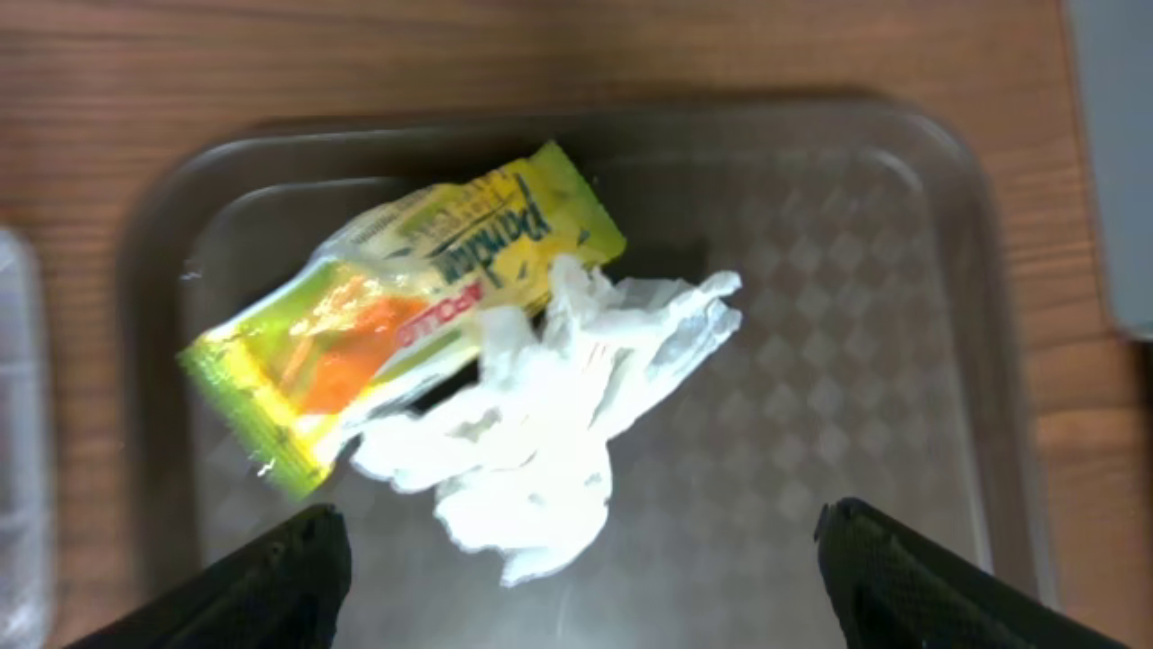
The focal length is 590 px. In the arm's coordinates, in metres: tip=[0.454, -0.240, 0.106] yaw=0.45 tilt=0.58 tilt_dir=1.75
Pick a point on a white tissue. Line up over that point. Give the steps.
White tissue: at (507, 447)
Going straight down, the gripper lands at: (527, 460)
Offset right in the picture ≈ -0.007 m
Offset up in the picture ≈ 0.004 m
Picture right, in the arm's axes = (cos(yaw), sin(yaw)) = (cos(0.45), sin(0.45)) = (0.900, 0.435)
Picture up, in the arm's axes = (-sin(yaw), cos(yaw)) = (-0.435, 0.900)
Move = offset right × picture right + offset up × picture up = -0.007 × (0.900, 0.435) + 0.004 × (-0.435, 0.900) = (-0.008, 0.001) m
Goal = tip + move = (0.454, -0.240) + (-0.008, 0.001) = (0.446, -0.239) m
Length of the move = √((-0.008)² + 0.001²) = 0.008 m
Lined up before moving (within 0.02 m)? 0.008 < 0.02, so yes
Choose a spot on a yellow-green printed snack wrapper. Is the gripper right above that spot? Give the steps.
Yellow-green printed snack wrapper: at (363, 334)
Going straight down, the gripper lands at: (527, 460)
Offset right in the picture ≈ -0.052 m
Offset up in the picture ≈ 0.040 m
Picture right, in the arm's axes = (cos(yaw), sin(yaw)) = (cos(0.45), sin(0.45)) = (0.900, 0.435)
Picture up, in the arm's axes = (-sin(yaw), cos(yaw)) = (-0.435, 0.900)
Move = offset right × picture right + offset up × picture up = -0.052 × (0.900, 0.435) + 0.040 × (-0.435, 0.900) = (-0.064, 0.013) m
Goal = tip + move = (0.454, -0.240) + (-0.064, 0.013) = (0.390, -0.227) m
Length of the move = √((-0.064)² + 0.013²) = 0.065 m
Lined up (within 0.02 m)? 0.065 ≥ 0.02, so no
